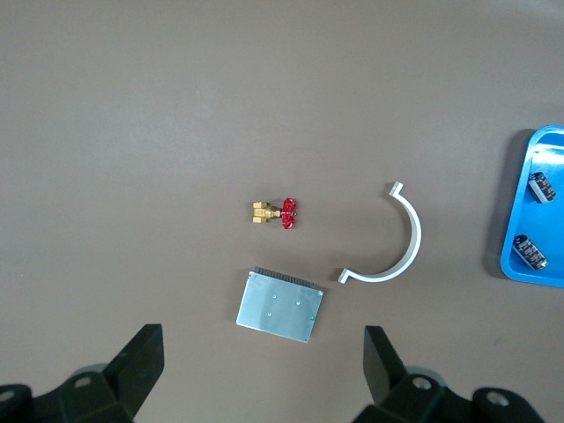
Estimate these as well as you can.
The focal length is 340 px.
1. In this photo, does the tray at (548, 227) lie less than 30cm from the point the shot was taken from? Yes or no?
no
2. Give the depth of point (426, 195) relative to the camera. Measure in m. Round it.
about 0.59m
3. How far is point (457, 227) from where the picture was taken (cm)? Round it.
about 60cm
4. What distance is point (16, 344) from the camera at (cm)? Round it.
about 64cm
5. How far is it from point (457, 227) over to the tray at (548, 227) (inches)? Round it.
about 6in
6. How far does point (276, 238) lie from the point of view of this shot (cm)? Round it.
about 61cm
